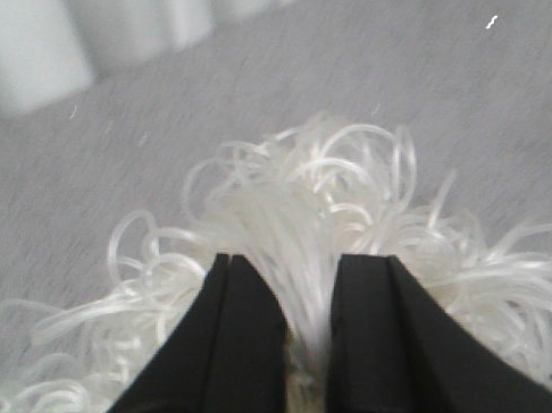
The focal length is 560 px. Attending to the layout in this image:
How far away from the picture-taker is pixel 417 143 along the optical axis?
47.1cm

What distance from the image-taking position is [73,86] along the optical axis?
0.537 meters

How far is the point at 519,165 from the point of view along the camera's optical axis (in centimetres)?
44.9

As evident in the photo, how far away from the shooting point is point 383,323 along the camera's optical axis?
3.75 inches

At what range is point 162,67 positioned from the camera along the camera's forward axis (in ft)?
1.819

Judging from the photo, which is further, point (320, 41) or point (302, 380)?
point (320, 41)

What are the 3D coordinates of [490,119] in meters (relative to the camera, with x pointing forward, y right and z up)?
(0.483, 0.190, 0.077)

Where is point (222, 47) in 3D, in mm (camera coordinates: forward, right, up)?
(570, -56, 165)

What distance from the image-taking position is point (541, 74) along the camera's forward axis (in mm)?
516

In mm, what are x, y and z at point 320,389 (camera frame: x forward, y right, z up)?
(116, 9, -37)

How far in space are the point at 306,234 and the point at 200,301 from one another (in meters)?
0.059

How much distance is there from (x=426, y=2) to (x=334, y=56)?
140mm

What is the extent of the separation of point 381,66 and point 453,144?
0.121 m

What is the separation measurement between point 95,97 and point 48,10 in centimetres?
8.7

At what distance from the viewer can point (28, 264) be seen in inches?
16.59

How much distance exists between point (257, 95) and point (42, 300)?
9.85 inches

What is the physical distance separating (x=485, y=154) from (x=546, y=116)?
0.078m

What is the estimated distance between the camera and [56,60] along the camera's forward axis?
513mm

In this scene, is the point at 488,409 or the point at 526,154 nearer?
the point at 488,409

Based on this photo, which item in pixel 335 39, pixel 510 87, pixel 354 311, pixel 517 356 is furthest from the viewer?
pixel 335 39

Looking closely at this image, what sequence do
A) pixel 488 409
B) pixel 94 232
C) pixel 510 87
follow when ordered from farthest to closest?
pixel 510 87 → pixel 94 232 → pixel 488 409

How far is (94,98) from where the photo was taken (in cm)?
53.0

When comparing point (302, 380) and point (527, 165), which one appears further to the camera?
point (527, 165)
